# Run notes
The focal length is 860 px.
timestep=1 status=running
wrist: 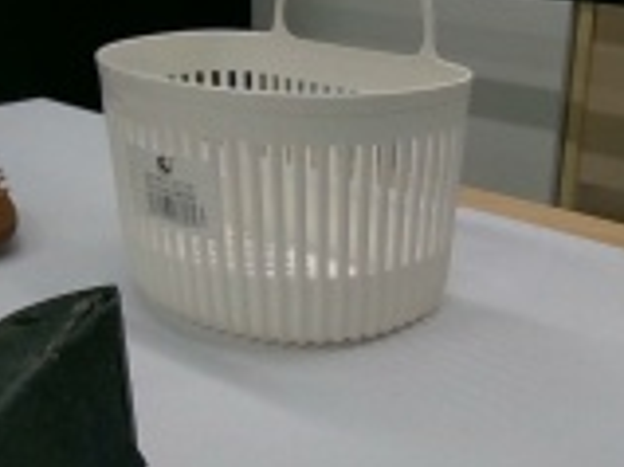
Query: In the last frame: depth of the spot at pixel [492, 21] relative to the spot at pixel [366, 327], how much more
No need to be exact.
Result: 47 inches.
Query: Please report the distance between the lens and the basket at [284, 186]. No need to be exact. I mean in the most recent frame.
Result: 12 inches.
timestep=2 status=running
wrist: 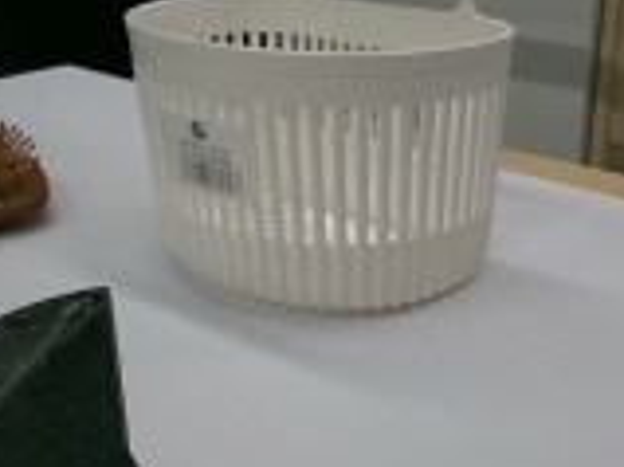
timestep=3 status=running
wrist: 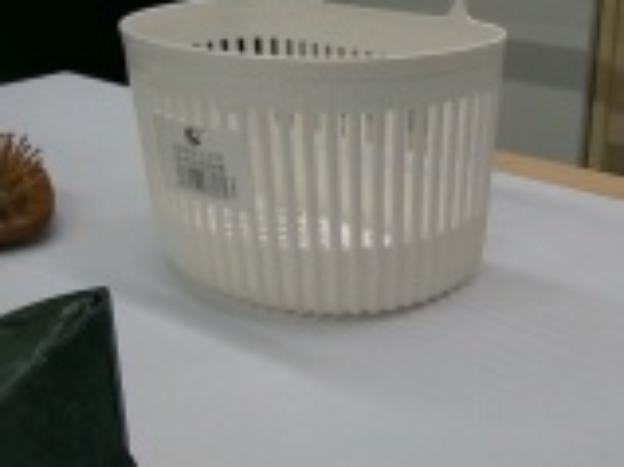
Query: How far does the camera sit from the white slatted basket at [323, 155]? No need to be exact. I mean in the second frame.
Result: 12 inches.
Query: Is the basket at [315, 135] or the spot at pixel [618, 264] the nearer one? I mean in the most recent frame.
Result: The basket at [315, 135].
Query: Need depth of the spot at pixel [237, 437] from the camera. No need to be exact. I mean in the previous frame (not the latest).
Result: 10 inches.
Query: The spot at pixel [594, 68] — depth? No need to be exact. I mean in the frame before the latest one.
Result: 57 inches.
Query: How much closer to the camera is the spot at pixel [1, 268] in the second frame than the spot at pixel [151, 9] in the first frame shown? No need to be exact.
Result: 49 inches.
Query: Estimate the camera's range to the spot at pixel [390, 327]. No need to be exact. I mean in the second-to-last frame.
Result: 13 inches.
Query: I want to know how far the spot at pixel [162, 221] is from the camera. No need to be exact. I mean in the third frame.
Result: 14 inches.
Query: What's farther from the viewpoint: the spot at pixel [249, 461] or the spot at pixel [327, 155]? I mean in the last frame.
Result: The spot at pixel [327, 155].
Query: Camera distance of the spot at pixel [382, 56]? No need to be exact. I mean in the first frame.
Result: 15 inches.
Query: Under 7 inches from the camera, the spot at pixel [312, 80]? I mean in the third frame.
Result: No.
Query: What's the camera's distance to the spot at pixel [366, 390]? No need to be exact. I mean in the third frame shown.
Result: 11 inches.
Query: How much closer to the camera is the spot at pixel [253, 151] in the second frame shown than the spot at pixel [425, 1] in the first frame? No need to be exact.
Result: 2 inches.
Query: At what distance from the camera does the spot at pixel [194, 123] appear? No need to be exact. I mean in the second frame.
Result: 12 inches.
